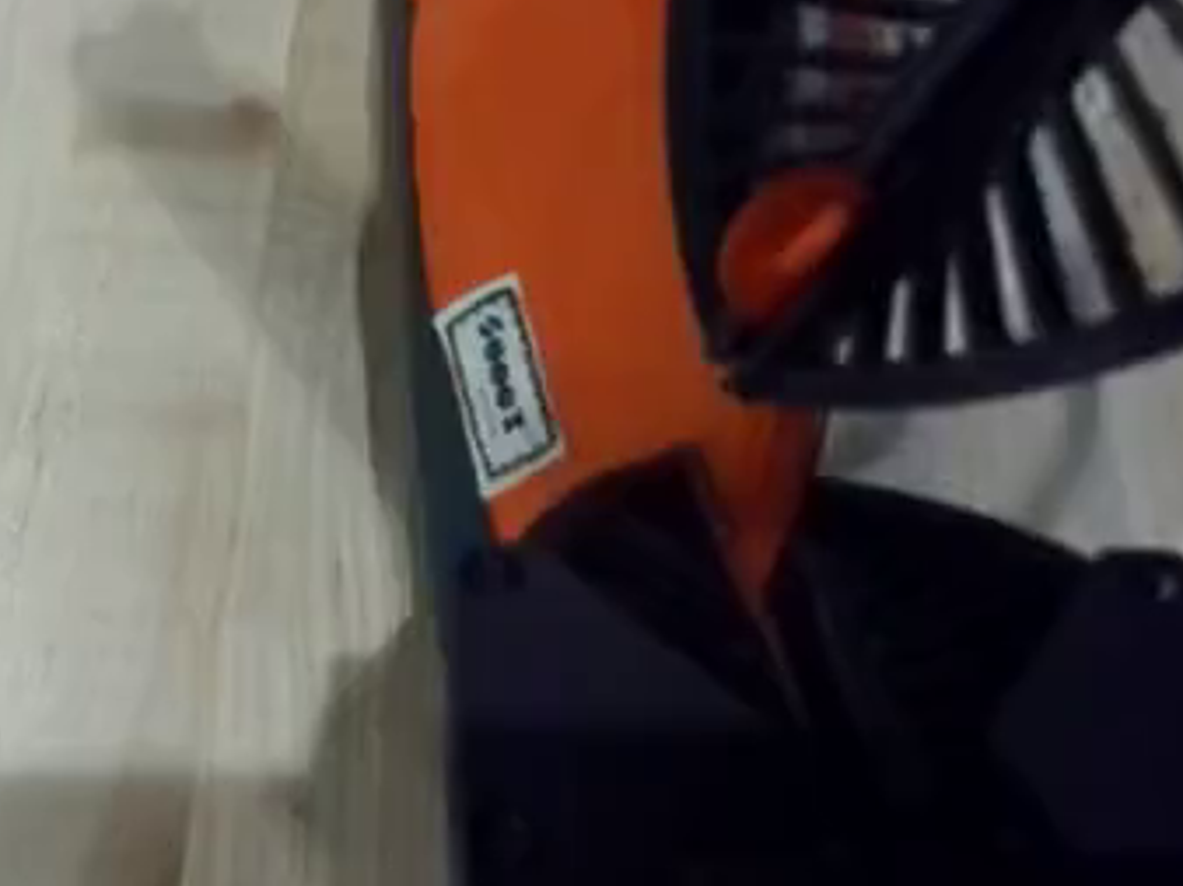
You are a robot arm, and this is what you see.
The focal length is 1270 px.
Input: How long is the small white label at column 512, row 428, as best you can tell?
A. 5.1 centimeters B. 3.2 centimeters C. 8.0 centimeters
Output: B.
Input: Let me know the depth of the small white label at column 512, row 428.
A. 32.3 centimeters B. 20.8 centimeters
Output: B.
